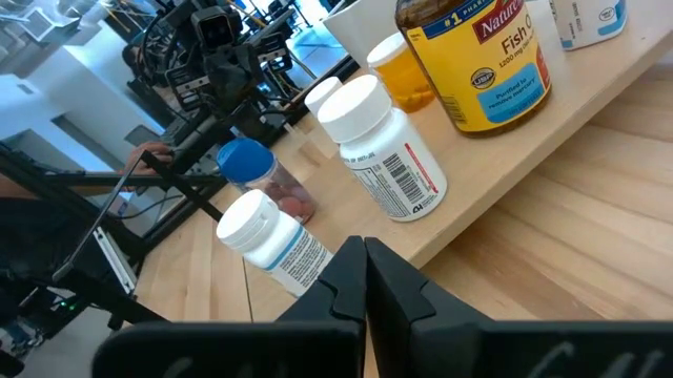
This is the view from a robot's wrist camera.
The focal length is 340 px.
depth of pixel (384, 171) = 217 mm
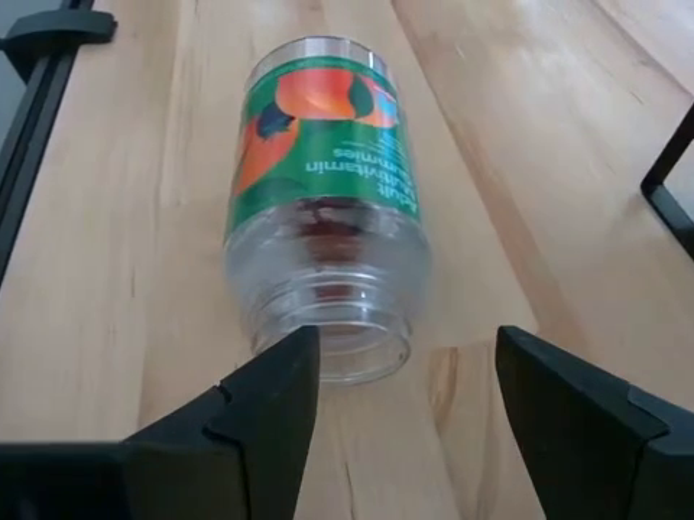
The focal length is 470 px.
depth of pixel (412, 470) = 139 mm
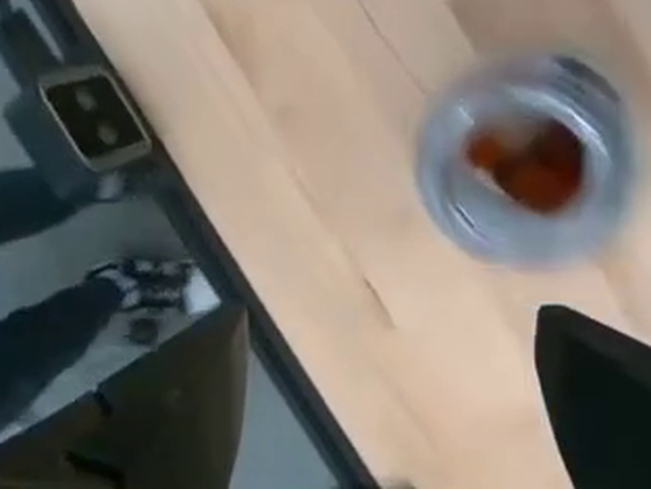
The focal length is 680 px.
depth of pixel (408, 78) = 271 mm
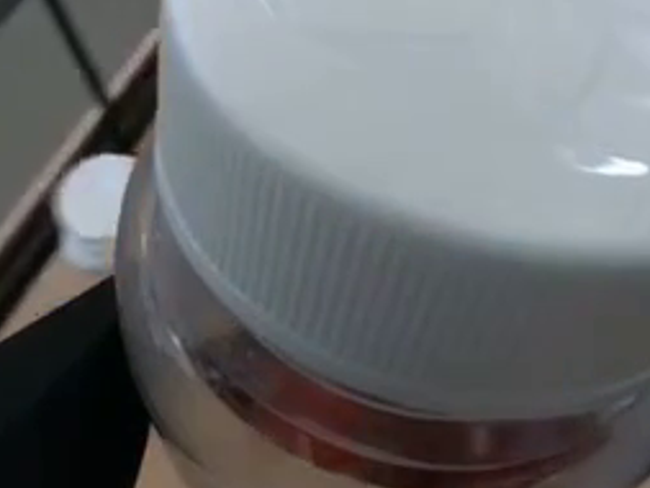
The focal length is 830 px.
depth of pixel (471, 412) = 69 mm
